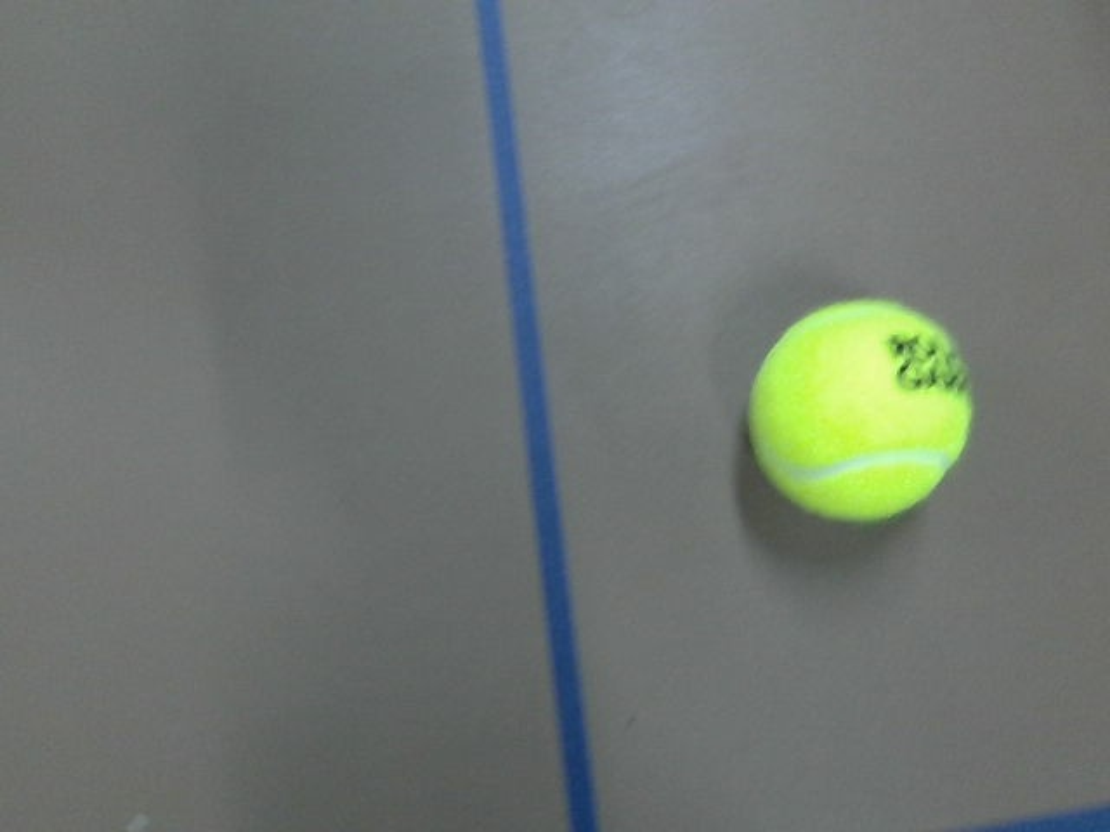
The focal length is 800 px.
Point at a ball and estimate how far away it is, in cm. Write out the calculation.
Position in the image: (861, 394)
Edge pixels: (791, 499), (929, 319)
Span in pixels = sqrt((929 - 791)**2 + (499 - 319)**2) = 227 px
Physical span ~ 6.9 cm
Distance = focal length * physical span / span in pixels = 800 * 6.9 / 227 = 24.3 cm
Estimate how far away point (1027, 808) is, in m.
0.251
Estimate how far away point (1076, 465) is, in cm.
27.3
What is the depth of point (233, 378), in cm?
27.4
